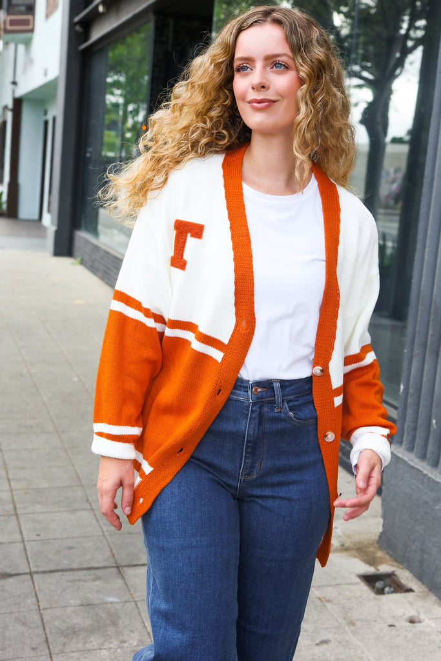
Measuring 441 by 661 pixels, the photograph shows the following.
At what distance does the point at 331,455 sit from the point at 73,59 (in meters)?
13.4

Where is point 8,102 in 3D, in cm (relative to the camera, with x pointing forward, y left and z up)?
(2636, 697, 749)

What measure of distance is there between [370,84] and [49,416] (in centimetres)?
325

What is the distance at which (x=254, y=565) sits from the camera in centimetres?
194

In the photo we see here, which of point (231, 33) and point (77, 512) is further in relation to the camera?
point (77, 512)

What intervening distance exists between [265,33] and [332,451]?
41.4 inches

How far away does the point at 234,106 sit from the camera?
86.4 inches

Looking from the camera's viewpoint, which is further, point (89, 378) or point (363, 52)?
point (89, 378)

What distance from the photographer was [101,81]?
12977mm

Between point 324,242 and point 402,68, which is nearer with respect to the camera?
point 324,242

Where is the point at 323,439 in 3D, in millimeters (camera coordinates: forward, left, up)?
(1956, -251, -266)

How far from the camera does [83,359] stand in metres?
7.38

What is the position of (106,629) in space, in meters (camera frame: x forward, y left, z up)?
(3.09, 0.44, -1.15)

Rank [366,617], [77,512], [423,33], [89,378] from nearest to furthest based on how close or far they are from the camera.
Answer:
[366,617] < [77,512] < [423,33] < [89,378]

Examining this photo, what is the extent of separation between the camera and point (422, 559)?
11.7 feet

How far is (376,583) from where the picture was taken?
3.59 m

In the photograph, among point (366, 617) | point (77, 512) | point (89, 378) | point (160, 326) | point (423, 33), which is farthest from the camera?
point (89, 378)

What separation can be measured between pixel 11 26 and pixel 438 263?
19.8m

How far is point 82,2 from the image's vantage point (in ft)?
44.5

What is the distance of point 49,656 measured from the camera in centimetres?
289

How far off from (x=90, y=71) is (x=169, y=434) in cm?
1300

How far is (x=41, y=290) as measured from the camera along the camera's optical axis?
11.1 meters

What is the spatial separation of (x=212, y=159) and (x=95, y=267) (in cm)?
1080
